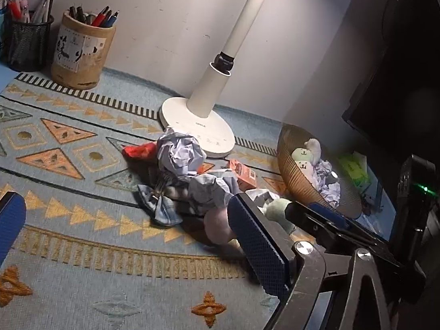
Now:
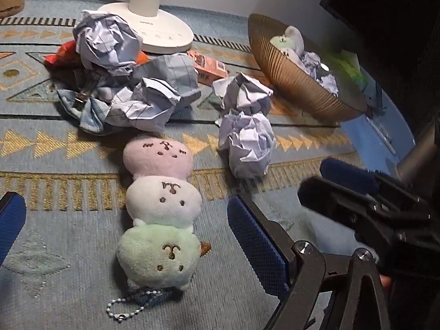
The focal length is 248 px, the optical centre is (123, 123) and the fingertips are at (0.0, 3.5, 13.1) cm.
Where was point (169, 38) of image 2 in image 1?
[217, 143]
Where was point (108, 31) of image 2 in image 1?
[185, 150]
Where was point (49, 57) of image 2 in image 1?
[127, 148]
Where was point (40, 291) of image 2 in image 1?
[119, 326]
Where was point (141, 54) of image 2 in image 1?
[202, 165]
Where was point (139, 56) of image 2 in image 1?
[200, 167]
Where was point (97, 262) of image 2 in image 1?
[158, 311]
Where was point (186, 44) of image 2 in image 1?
[229, 150]
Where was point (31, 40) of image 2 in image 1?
[109, 123]
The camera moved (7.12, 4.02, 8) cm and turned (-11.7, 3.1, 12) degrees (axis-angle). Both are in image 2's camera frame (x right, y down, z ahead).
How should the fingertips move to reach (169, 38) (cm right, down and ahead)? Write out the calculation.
Same point in image 1: (217, 143)
Lens distortion: too large to triangulate
Estimated depth ~ 33.7 cm
Right of the camera ~ 6.6 cm
Down from the camera ~ -12.2 cm
From the fingertips = (right, down, depth) - fingertips = (6.6, -12.2, 33.7) - (0.0, 3.5, 13.1) = (6.6, -15.7, 20.6) cm
Between the fingers? no
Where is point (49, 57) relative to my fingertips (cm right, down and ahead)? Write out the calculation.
Same point in image 1: (127, 148)
Lens distortion: too large to triangulate
Estimated depth ~ 26.6 cm
Right of the camera ~ -8.4 cm
Down from the camera ~ -7.5 cm
From the fingertips = (right, down, depth) - fingertips = (-8.4, -7.5, 26.6) - (0.0, 3.5, 13.1) = (-8.4, -11.0, 13.5) cm
Between the fingers? no
